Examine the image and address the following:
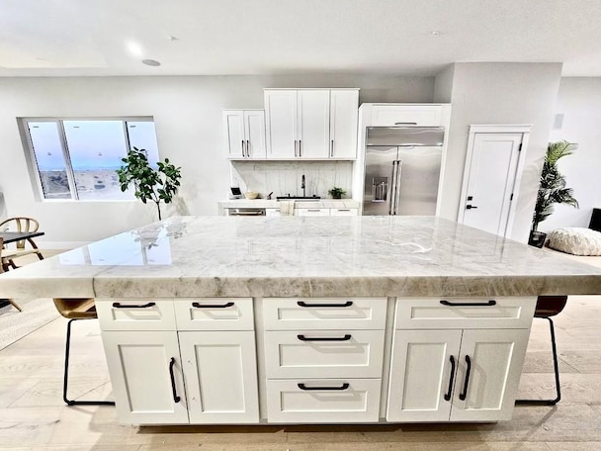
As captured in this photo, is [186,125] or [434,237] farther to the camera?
[186,125]

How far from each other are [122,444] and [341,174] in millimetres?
3899

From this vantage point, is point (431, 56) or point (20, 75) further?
point (20, 75)

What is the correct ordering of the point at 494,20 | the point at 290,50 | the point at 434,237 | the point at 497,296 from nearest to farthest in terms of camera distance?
the point at 497,296, the point at 434,237, the point at 494,20, the point at 290,50

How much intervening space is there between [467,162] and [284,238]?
340cm

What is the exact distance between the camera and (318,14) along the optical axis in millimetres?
2423

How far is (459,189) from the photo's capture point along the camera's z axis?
12.4 ft

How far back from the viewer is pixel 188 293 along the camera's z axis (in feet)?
3.40

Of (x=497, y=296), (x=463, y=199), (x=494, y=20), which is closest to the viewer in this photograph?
(x=497, y=296)

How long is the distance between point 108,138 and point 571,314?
6.55m

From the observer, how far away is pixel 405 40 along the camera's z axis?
2.88 m

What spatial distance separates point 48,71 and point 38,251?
9.02ft

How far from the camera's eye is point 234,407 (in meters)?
1.22

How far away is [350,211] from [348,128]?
124 cm

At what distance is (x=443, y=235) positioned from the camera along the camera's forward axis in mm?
1579

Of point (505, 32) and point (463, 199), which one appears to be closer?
point (505, 32)

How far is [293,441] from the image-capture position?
1306 millimetres

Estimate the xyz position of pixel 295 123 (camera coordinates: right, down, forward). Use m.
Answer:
(-0.07, -1.50, 3.89)

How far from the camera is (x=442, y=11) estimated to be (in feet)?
7.66

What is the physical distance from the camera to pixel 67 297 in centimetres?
100

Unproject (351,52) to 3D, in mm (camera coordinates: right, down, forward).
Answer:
(629, -2110, 3241)

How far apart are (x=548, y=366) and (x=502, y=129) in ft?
10.1

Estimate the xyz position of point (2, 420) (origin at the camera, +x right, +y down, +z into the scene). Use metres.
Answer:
(-1.62, 1.07, 1.46)
